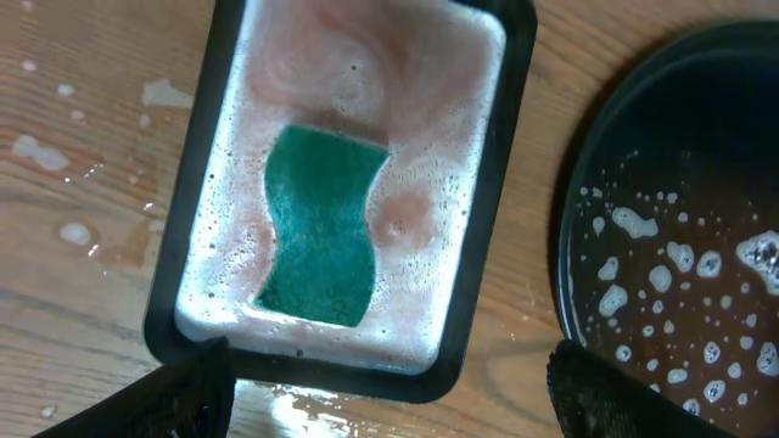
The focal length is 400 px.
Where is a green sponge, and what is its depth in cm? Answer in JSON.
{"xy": [324, 225], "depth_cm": 26.0}
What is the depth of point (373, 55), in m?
0.263
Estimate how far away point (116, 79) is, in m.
0.237
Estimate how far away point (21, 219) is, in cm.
23.1
